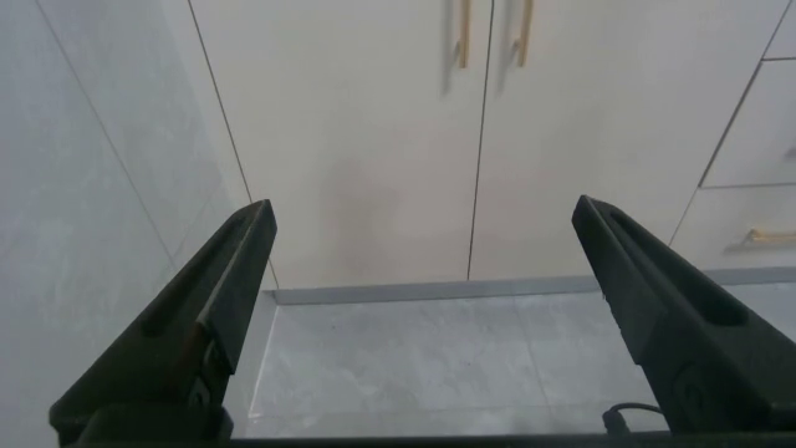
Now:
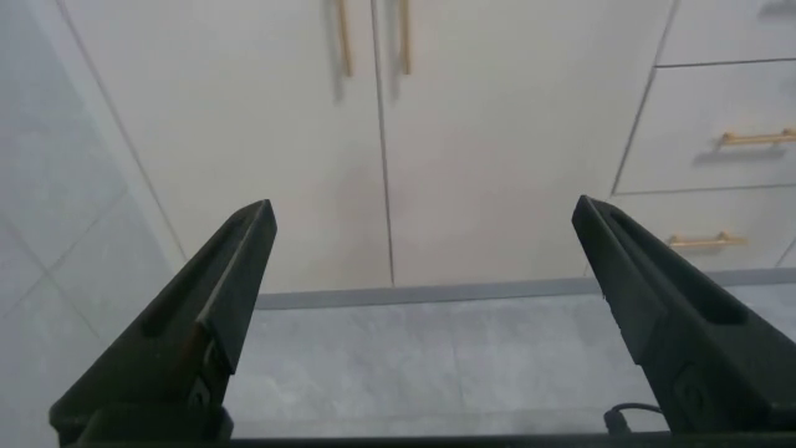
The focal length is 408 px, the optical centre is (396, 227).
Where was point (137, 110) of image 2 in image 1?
[243, 99]
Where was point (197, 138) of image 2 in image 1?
[298, 128]
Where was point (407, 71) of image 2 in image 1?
[521, 63]
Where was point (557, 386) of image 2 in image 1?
[635, 379]
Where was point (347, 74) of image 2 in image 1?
[461, 65]
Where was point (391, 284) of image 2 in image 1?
[466, 278]
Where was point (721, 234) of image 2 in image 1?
out of view
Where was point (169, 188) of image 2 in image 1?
[262, 179]
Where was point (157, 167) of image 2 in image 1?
[253, 157]
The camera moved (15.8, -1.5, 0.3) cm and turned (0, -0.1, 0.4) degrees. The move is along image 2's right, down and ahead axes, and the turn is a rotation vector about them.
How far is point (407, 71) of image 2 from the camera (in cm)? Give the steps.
Same point in image 1: (521, 63)
Lens distortion: small
Without the rotation = (521, 63) rotated by (0, 0.1, -0.4) degrees = (521, 62)
Disparity in x = 521 - 407 = 114 px
Pixels from centre = 521 - 396 = 125 px
Depth = (focal length * move right - pixels from centre * move ahead) / disparity = (408 * 15.8 - 125 * 0.3) / 114 = (6446.4 - 37.5) / 114 = 6408.9 / 114 = 56.2 cm
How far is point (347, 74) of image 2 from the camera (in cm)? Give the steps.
Same point in image 1: (461, 65)
Lens distortion: small
Without the rotation = (461, 65) rotated by (0, 0.1, -0.4) degrees = (461, 65)
Disparity in x = 461 - 347 = 114 px
Pixels from centre = 461 - 396 = 65 px
Depth = (focal length * move right - pixels from centre * move ahead) / disparity = (408 * 15.8 - 65 * 0.3) / 114 = (6446.4 - 19.5) / 114 = 6426.9 / 114 = 56.4 cm
